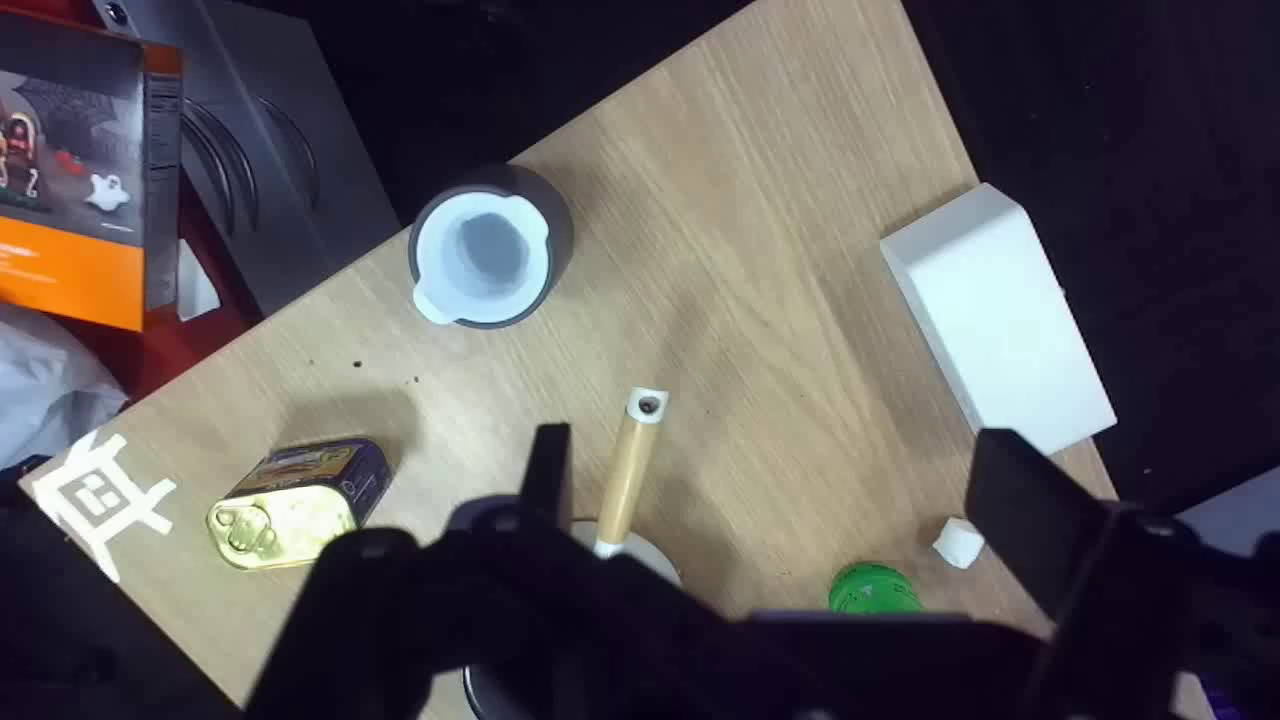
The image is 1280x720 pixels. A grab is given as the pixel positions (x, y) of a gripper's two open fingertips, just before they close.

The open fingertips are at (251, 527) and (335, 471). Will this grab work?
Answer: No

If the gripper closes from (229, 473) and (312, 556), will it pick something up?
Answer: Yes

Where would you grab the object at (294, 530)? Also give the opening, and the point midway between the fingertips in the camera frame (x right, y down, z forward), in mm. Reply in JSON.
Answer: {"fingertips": [[248, 459], [334, 538]], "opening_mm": 82, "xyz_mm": [-250, 98, 527]}

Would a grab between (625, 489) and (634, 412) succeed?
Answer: No

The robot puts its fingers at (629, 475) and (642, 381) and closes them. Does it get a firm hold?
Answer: No

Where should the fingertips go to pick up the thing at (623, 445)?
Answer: [[598, 438], [663, 453]]

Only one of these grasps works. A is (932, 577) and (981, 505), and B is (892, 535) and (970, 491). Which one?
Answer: A

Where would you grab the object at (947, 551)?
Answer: [[930, 559], [974, 522]]

